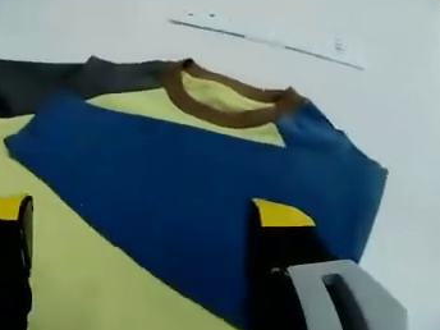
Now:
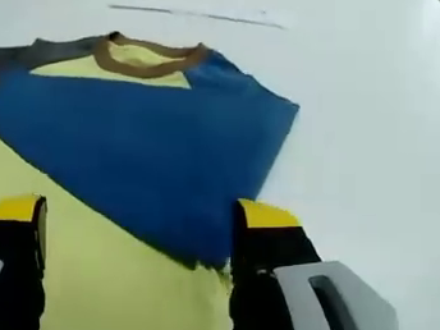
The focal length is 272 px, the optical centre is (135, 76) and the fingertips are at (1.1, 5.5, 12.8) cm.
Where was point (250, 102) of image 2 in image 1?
[345, 168]
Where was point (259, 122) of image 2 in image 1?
[355, 193]
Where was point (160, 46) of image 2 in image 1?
[241, 84]
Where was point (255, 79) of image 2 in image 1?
[347, 138]
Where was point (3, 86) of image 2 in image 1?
[53, 117]
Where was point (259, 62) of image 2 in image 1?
[335, 105]
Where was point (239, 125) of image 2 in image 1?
[337, 199]
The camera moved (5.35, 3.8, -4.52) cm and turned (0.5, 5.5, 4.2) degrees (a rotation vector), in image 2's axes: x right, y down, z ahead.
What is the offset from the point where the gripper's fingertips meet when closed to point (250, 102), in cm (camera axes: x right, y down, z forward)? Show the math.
Same point in image 1: (345, 168)
Lens distortion: too large to triangulate
Estimated depth ≈ 21.1 cm
Right of the camera ≈ 9.5 cm
Down from the camera ≈ 2.2 cm
From the fingertips = (right, down, depth) − fingertips = (9.5, 2.2, 21.1) − (1.1, 5.5, 12.8) = (8.4, -3.3, 8.3) cm
Between the fingers? no
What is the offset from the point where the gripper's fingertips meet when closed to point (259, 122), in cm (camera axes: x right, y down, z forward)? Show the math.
Same point in image 1: (355, 193)
Lens distortion: too large to triangulate
Estimated depth ≈ 19.2 cm
Right of the camera ≈ 9.5 cm
Down from the camera ≈ 3.5 cm
From the fingertips = (right, down, depth) − fingertips = (9.5, 3.5, 19.2) − (1.1, 5.5, 12.8) = (8.4, -2.0, 6.4) cm
Between the fingers? no
